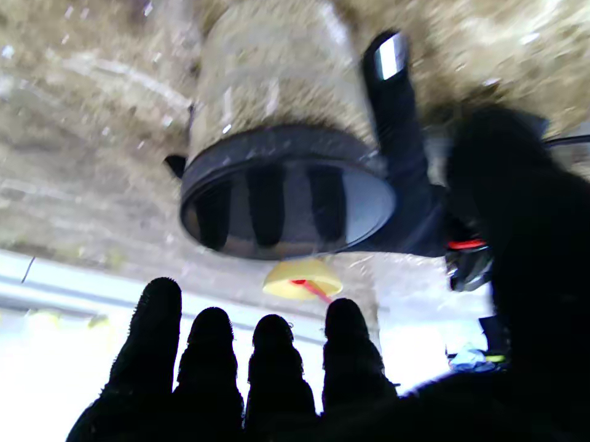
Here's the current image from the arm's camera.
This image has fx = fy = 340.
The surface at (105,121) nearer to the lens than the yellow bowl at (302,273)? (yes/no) yes
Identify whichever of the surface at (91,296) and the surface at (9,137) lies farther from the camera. the surface at (91,296)
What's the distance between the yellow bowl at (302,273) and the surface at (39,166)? approximately 0.275m
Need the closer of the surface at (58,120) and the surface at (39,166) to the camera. the surface at (58,120)
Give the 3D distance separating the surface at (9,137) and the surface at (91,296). approximately 0.379m
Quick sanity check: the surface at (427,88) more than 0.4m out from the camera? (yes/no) no
